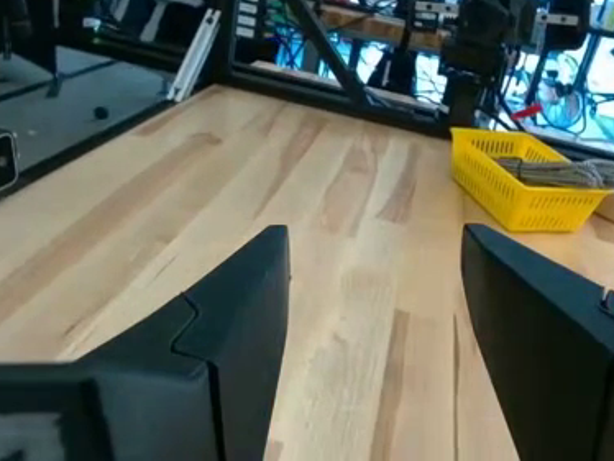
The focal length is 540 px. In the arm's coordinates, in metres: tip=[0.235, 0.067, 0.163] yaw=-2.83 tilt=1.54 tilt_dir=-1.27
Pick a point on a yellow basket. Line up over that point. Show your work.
Yellow basket: at (527, 207)
Where the gripper would land: below the picture
Gap right in the picture ~ 0.198 m
Gap up in the picture ~ 0.367 m
Picture right, in the arm's axes = (cos(yaw), sin(yaw)) = (cos(-2.83), sin(-2.83)) = (-0.952, -0.307)
Picture up, in the arm's axes = (-sin(yaw), cos(yaw)) = (0.307, -0.952)
Move = gap right * picture right + gap up * picture up = 0.198 * (-0.952, -0.307) + 0.367 * (0.307, -0.952) = (-0.076, -0.410) m
Goal = tip + move = (0.235, 0.067) + (-0.076, -0.410) = (0.159, -0.343) m
Distance to move = sqrt((-0.076)**2 + (-0.410)**2) = 0.417 m
Lined up to begin with (within 0.02 m)? 0.417 >= 0.02, so no
